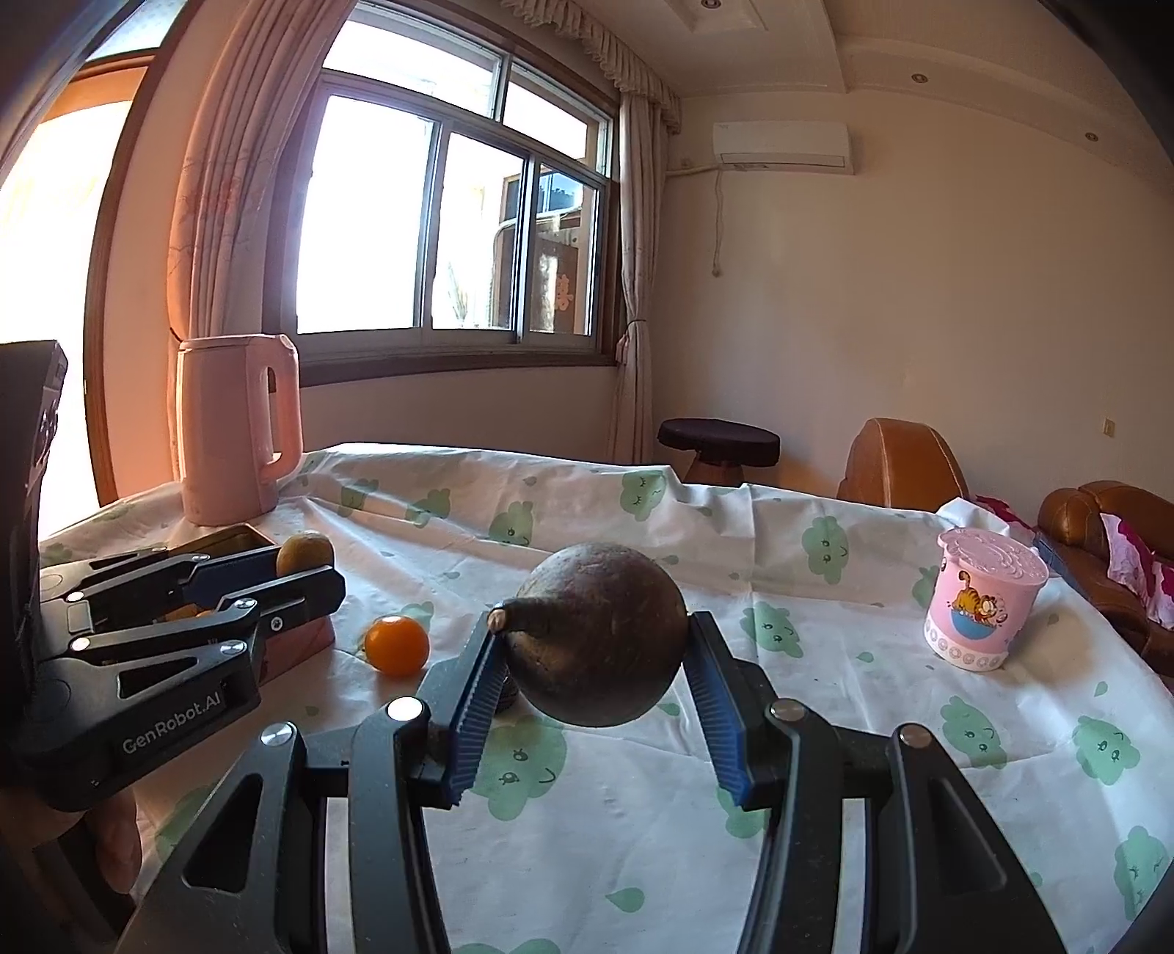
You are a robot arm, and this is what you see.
Copying the photo's arrangement of the large dark brown round fruit @ (596, 627) and the pink cartoon cup onto a shelf, which side would the large dark brown round fruit @ (596, 627) occupy, right or left?
=> left
Which direction, as seen by the camera, would carry the large dark brown round fruit @ (596, 627) away from the pink cartoon cup rather than toward it: right or left?
=> left
Sorting objects by depth in ascending order, with depth measured from the camera, which comes last, the pink cartoon cup or the large dark brown round fruit @ (596, 627)?
=> the pink cartoon cup
